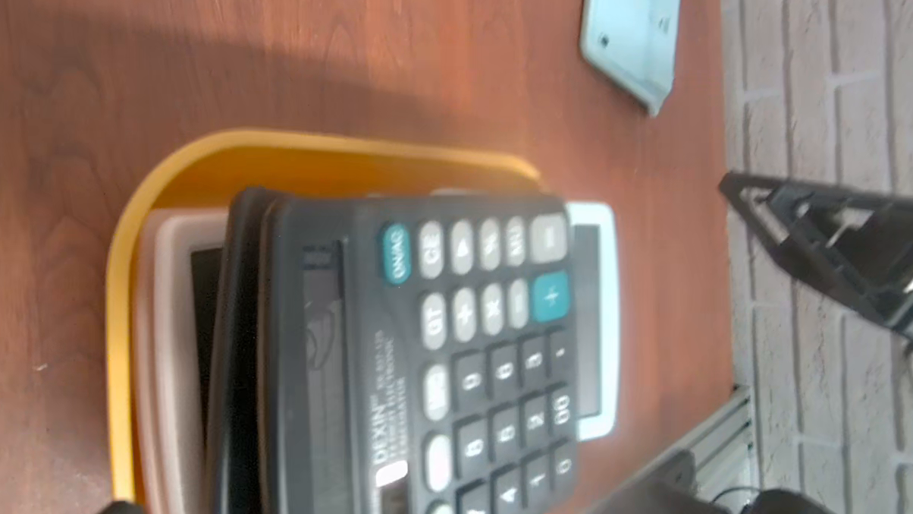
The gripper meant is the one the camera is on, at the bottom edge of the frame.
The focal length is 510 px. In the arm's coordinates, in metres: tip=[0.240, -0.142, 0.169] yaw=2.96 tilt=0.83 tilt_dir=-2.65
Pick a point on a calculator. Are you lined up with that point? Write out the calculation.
Calculator: pixel (419, 315)
Going straight down, the gripper lands at: (268, 440)
Offset right in the picture ≈ 0.050 m
Offset up in the picture ≈ 0.025 m
Picture right, in the arm's axes = (cos(yaw), sin(yaw)) = (cos(2.96), sin(2.96)) = (-0.984, 0.181)
Picture up, in the arm's axes = (-sin(yaw), cos(yaw)) = (-0.181, -0.984)
Move = offset right × picture right + offset up × picture up = 0.050 × (-0.984, 0.181) + 0.025 × (-0.181, -0.984) = (-0.054, -0.016) m
Goal = tip + move = (0.240, -0.142) + (-0.054, -0.016) = (0.186, -0.158) m
Distance to move = √((-0.054)² + (-0.016)²) = 0.056 m
Lined up (within 0.02 m)? 0.056 ≥ 0.02, so no
